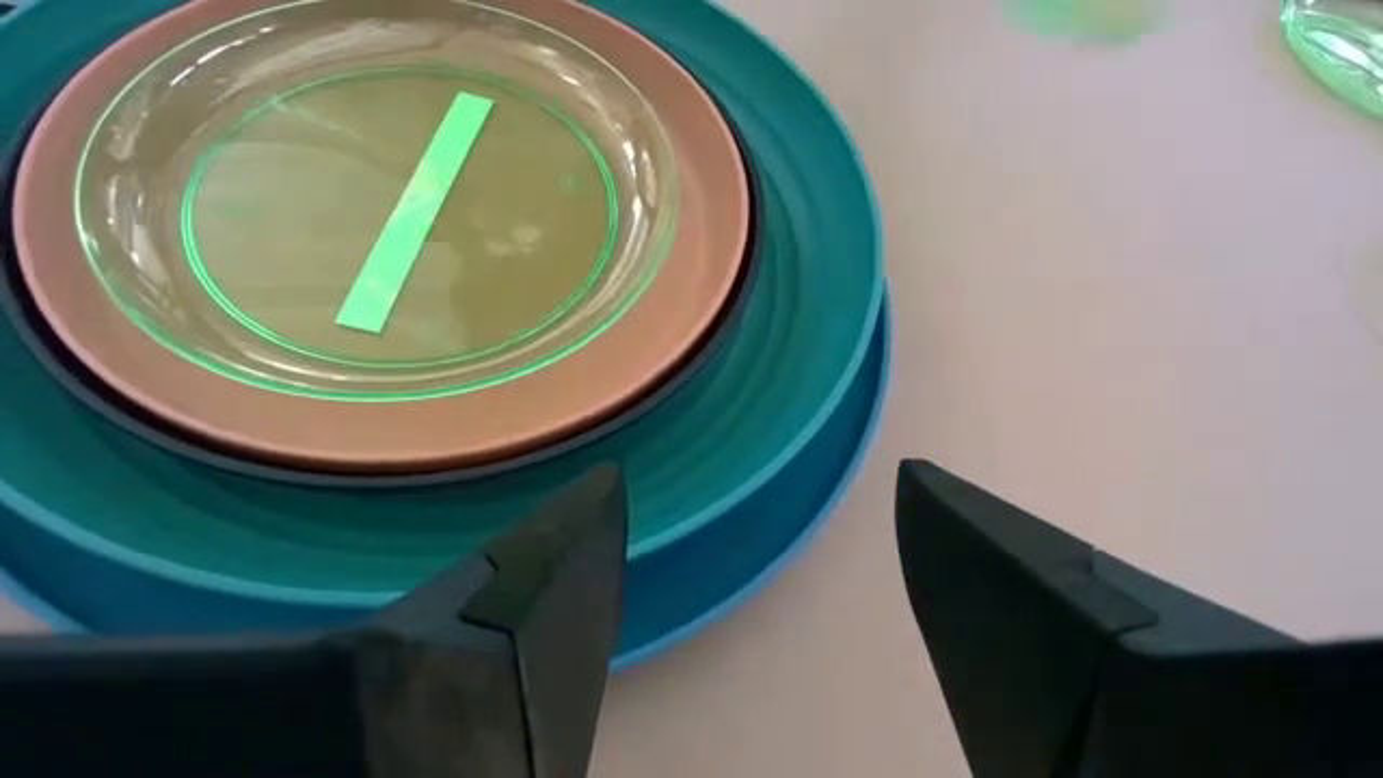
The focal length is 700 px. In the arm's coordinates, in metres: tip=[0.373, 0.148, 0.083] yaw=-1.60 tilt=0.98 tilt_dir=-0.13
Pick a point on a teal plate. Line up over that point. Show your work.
Teal plate: at (800, 390)
Going straight down, the gripper lands at: (696, 630)
Error right in the picture ≈ 0.027 m
Error up in the picture ≈ 0.063 m
Picture right, in the arm's axes = (cos(yaw), sin(yaw)) = (cos(-1.60), sin(-1.60)) = (-0.029, -1.000)
Picture up, in the arm's axes = (-sin(yaw), cos(yaw)) = (1.000, -0.029)
Move = error right × picture right + error up × picture up = 0.027 × (-0.029, -1.000) + 0.063 × (1.000, -0.029) = (0.062, -0.029) m
Goal = tip + move = (0.373, 0.148) + (0.062, -0.029) = (0.435, 0.119) m
Length of the move = √(0.062² + (-0.029)²) = 0.068 m
Lined up before the move (within 0.02 m)? 0.068 ≥ 0.02, so no
